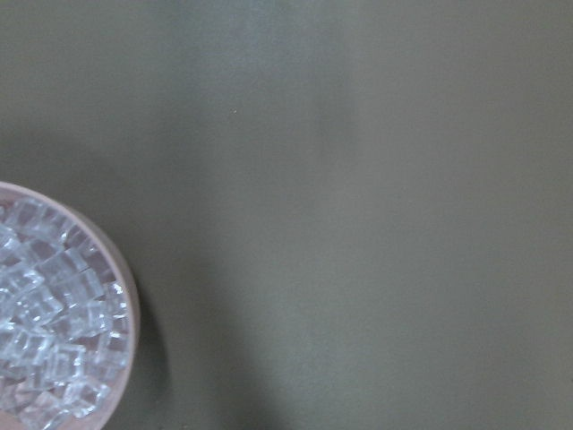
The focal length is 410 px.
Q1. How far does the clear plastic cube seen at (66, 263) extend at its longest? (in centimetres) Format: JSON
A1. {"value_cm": 3.0}

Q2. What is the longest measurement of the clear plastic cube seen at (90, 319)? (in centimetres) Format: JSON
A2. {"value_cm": 4.3}

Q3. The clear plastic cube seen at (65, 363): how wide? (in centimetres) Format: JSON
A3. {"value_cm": 2.6}

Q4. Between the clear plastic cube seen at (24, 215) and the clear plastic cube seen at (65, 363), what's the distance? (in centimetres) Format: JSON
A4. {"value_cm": 11.4}

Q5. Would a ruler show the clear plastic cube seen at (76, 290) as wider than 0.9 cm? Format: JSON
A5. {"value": true}

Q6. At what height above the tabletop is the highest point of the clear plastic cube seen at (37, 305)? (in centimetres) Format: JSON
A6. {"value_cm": 5.9}

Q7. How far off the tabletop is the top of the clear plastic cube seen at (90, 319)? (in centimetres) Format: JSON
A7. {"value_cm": 5.7}

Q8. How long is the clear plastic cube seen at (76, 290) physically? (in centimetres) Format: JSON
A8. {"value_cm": 3.2}

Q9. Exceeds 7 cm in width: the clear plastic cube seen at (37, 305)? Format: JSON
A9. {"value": false}

